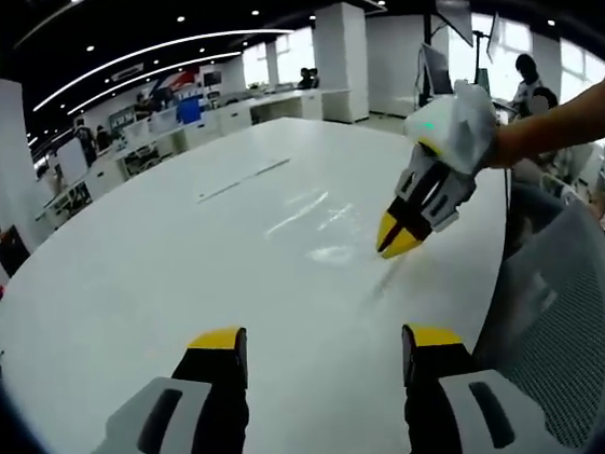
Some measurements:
How far is the big white oval table at <132, 288> located from pixel <149, 100>?
Straight line: 5930 millimetres.
distance from camera to the big white oval table at <132, 288>?
Maybe 309 millimetres.
I'd like the distance from the camera to pixel <293, 55>.
Estimated at 4639 millimetres.
